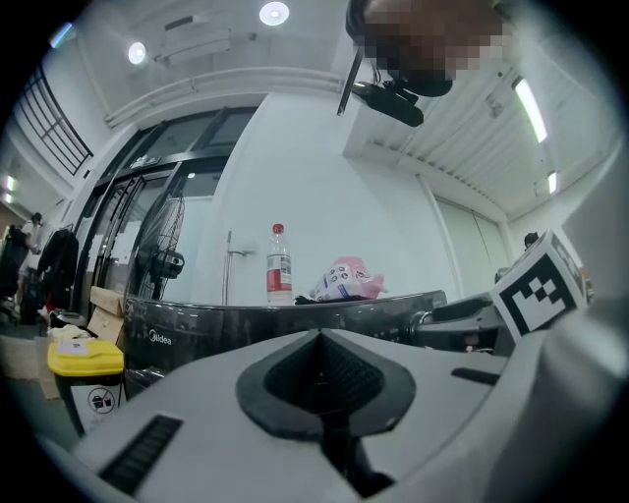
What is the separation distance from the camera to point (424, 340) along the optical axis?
0.512 ft

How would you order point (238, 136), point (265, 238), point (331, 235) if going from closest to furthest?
point (265, 238) < point (331, 235) < point (238, 136)

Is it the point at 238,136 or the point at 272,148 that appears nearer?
the point at 272,148

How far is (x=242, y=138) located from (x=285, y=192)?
0.978m

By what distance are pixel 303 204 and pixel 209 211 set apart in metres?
0.731

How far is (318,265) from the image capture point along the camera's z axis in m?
1.006

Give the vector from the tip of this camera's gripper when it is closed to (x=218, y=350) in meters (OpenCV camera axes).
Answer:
(-0.120, 0.057, 0.023)

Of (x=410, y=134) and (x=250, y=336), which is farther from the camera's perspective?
(x=410, y=134)

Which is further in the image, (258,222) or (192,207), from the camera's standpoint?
(192,207)

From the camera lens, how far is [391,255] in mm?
1152

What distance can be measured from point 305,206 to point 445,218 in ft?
6.877

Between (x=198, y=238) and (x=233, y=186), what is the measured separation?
60.7cm

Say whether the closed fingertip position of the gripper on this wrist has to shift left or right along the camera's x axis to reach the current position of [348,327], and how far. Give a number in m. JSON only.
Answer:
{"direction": "right", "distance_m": 0.030}

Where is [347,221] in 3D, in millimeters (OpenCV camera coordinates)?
(241, -260, 1171)

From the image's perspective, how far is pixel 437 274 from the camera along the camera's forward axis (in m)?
1.201

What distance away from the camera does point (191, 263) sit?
43.19 inches

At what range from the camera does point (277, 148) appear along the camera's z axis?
4.327ft

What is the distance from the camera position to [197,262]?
2.755 feet

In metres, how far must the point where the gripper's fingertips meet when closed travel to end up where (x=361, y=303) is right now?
0.081

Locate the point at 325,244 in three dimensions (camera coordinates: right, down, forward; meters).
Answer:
(0.060, -0.069, 1.069)

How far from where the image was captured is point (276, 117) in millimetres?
1555

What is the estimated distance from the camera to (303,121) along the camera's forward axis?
63.17 inches

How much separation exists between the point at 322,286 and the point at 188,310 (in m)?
0.405

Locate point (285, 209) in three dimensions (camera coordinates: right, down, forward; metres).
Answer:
(-0.245, -0.337, 1.098)

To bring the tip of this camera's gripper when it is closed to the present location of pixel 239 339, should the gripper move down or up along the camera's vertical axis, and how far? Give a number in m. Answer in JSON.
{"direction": "down", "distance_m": 0.043}

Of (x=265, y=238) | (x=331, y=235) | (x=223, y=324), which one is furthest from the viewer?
(x=331, y=235)

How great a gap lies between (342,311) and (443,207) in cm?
268.0
